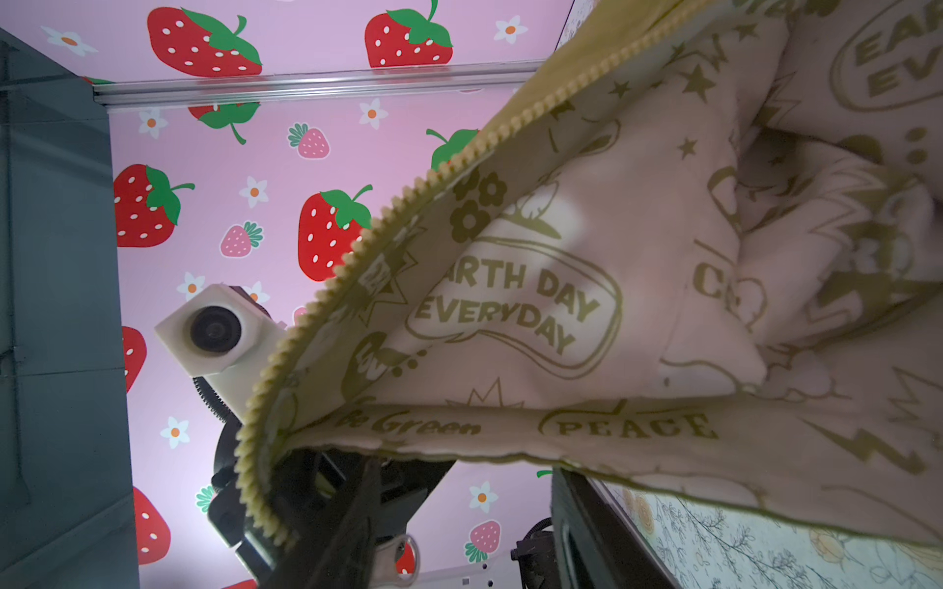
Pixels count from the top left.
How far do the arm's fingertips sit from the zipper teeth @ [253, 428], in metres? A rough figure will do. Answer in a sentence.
Right now, the zipper teeth @ [253, 428] is 0.06 m from the gripper tips.

